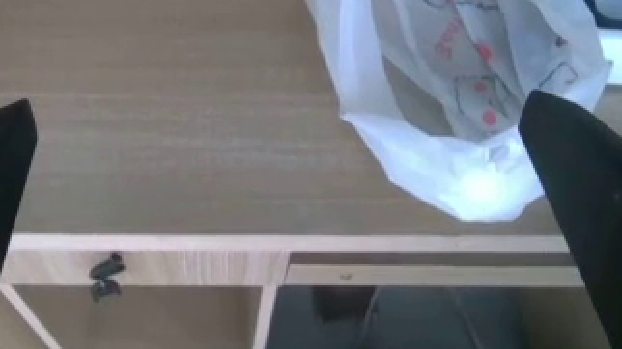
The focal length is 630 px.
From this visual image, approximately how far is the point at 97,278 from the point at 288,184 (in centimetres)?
16.8

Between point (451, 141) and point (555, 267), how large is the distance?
23.3 cm

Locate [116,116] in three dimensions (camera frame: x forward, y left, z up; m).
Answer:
(0.500, 0.157, 0.046)

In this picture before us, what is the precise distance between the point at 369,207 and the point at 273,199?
0.071 meters

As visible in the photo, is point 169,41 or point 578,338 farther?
point 578,338

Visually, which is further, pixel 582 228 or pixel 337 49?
pixel 337 49

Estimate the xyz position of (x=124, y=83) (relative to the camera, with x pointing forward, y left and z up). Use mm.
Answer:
(518, 157, 76)

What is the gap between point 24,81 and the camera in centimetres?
50.5

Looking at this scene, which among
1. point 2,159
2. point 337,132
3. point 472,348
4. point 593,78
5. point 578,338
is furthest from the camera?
point 472,348

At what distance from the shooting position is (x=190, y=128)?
503 mm

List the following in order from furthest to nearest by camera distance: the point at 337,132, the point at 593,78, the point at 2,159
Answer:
the point at 337,132
the point at 593,78
the point at 2,159

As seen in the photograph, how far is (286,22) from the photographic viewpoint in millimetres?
577

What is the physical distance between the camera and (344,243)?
477 millimetres

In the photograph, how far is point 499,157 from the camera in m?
0.408

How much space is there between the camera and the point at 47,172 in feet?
1.530

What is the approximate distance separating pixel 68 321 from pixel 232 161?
20.59 inches

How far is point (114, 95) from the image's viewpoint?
1.676 feet

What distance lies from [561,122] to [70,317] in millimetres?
888

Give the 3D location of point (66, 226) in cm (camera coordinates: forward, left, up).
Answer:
(44.6, 17.7, -3.9)

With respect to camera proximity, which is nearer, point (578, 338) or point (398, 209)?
point (398, 209)

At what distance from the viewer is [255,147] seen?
50.2 centimetres

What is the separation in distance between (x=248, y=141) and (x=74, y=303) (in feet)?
1.853

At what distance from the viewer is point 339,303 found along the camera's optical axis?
1170 millimetres
